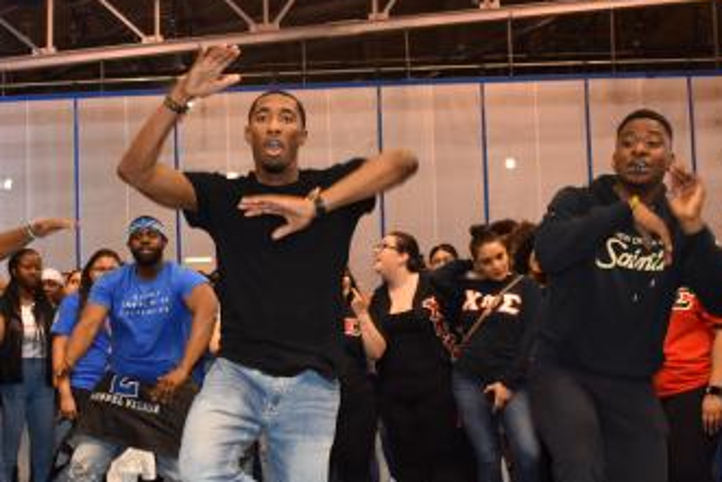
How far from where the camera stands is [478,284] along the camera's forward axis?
6262mm

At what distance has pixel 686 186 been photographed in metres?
3.50

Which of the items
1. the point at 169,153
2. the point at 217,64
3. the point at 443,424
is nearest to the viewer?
the point at 217,64

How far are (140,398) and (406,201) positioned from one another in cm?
1040

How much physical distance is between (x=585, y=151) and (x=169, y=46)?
5809 millimetres

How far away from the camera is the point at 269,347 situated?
330cm

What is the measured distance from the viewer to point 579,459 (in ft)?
11.5

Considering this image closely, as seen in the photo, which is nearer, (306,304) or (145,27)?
(306,304)

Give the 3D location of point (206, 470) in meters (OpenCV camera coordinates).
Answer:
(-0.43, 0.64, 3.16)

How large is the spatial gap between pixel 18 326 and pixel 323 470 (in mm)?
3808

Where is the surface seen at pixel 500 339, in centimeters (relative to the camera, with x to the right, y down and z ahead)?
(72, 51, 598)

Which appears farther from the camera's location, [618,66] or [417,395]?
[618,66]

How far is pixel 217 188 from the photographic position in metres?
3.38

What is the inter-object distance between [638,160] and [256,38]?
11.9 metres

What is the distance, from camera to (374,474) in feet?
21.4

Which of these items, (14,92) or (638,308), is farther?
(14,92)

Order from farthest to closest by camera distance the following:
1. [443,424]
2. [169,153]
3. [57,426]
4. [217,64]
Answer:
1. [169,153]
2. [57,426]
3. [443,424]
4. [217,64]

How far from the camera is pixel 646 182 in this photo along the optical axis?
372cm

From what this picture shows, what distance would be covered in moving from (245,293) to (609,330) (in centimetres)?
112

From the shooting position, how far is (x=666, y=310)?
12.0 ft

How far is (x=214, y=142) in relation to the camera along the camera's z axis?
51.8 ft

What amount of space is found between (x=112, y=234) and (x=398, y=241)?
9.93 m

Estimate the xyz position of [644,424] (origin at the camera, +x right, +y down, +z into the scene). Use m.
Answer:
(0.86, 0.56, 3.58)
